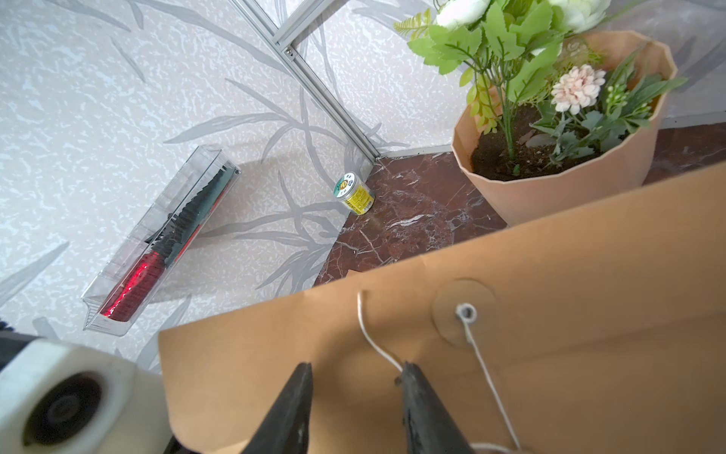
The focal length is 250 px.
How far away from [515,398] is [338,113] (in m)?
0.752

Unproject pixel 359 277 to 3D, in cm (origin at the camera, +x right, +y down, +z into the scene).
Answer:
(0.2, 1.8, 10.3)

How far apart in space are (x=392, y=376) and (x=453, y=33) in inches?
11.69

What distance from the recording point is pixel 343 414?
10.0cm

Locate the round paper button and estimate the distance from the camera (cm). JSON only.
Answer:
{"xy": [466, 312], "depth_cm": 9.4}

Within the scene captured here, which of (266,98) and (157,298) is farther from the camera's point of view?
(266,98)

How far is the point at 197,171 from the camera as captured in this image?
0.528 metres

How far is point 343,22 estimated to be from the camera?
0.511 m

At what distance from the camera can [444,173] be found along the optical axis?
591 millimetres

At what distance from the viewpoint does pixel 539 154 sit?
0.329 metres

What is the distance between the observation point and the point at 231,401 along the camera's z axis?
99 millimetres

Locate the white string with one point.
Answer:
(360, 313)

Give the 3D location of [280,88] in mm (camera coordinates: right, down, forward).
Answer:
(-191, -333, 652)

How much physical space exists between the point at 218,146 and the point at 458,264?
0.633 m

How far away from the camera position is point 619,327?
88mm

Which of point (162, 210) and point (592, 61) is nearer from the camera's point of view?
point (592, 61)

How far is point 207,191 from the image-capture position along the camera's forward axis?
0.514m

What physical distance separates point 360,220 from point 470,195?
296 millimetres
